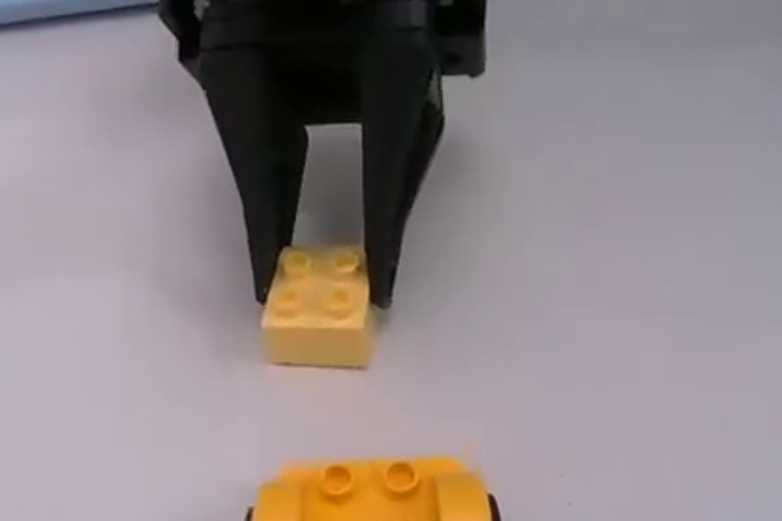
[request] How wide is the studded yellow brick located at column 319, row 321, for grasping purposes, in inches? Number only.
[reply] 1.3
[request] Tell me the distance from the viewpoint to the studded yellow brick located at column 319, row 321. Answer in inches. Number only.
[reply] 8.8
